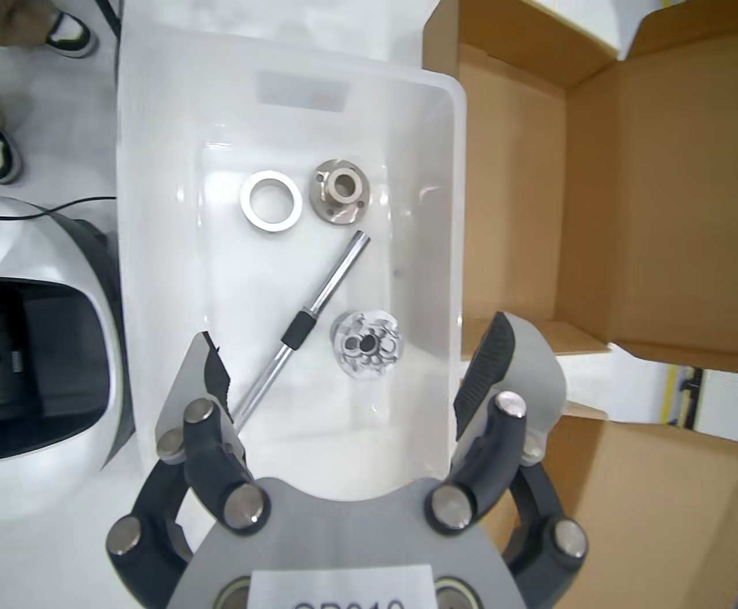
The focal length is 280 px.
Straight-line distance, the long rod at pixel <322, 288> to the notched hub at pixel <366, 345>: 7.1 centimetres.
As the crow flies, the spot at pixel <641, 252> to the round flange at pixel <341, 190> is 30.4 centimetres.
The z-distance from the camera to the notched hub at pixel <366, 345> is 22.0 centimetres.
